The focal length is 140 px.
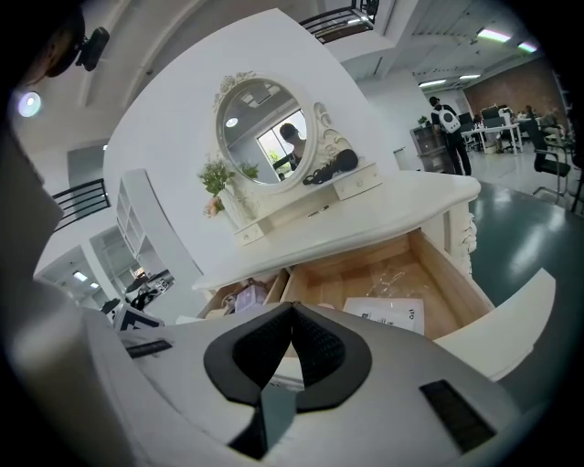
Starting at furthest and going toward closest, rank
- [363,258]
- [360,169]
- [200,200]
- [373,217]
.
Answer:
[200,200] → [360,169] → [363,258] → [373,217]

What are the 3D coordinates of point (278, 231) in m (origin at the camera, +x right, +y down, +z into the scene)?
(-0.059, -0.008, 0.589)

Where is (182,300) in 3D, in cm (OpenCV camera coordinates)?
(-94.3, 57.6, 93.6)

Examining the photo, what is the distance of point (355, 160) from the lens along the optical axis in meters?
0.392

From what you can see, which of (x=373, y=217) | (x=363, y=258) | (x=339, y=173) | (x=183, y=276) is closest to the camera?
(x=373, y=217)

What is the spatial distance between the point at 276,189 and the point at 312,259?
46.5cm

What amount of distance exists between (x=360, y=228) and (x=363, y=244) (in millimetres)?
30

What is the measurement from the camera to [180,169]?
772 mm

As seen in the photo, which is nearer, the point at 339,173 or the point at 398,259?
the point at 398,259

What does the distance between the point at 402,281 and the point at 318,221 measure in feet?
0.895

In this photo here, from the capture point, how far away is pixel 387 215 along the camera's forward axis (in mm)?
228

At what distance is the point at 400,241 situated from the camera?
11.01 inches

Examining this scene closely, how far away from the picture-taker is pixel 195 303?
1018 mm

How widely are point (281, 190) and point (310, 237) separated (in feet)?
1.280

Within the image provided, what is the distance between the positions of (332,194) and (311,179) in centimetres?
10.8

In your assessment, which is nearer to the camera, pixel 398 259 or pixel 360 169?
pixel 398 259

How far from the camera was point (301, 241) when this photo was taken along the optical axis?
0.338 m

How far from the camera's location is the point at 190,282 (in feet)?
3.469

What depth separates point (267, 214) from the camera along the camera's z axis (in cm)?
60.1

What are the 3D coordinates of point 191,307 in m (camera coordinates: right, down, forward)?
(-0.888, 0.656, 0.976)

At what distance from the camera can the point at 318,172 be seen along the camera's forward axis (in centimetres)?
50.3

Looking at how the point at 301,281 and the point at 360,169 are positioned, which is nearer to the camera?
the point at 301,281

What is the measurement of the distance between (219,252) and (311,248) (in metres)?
0.917
